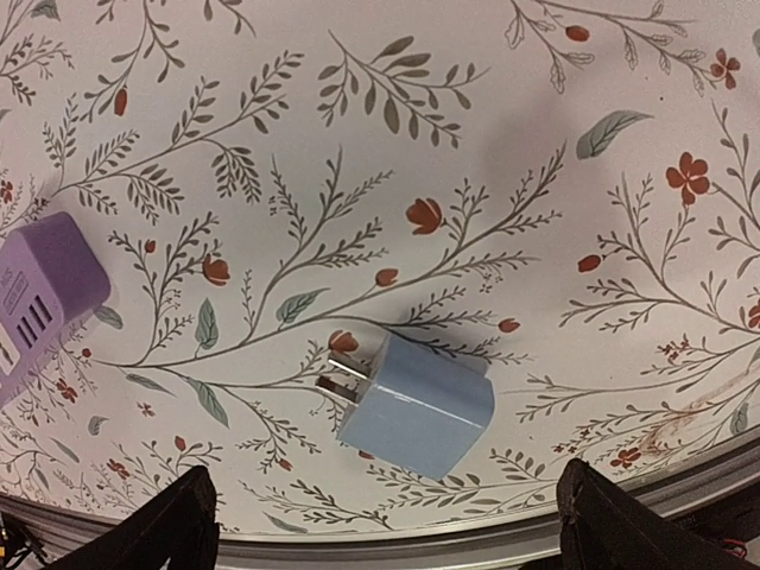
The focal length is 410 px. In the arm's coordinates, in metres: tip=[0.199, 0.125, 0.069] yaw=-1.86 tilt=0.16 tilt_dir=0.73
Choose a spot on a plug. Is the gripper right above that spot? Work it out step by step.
Plug: pixel (420, 409)
Going straight down, the gripper lands at: (399, 409)
Error right in the image ≈ 0.007 m
Error up in the image ≈ 0.001 m
Image right, in the arm's axes = (cos(yaw), sin(yaw)) = (cos(-1.86), sin(-1.86)) = (-0.285, -0.958)
Image up, in the arm's axes = (-sin(yaw), cos(yaw)) = (0.958, -0.285)
Move = error right * image right + error up * image up = 0.007 * (-0.285, -0.958) + 0.001 * (0.958, -0.285) = (-0.001, -0.007) m
Target = tip + move = (0.199, 0.125) + (-0.001, -0.007) = (0.198, 0.118) m
Distance to move = sqrt((-0.001)^2 + (-0.007)^2) = 0.007 m
Lined up (within 0.02 m)? 0.007 < 0.02, so yes
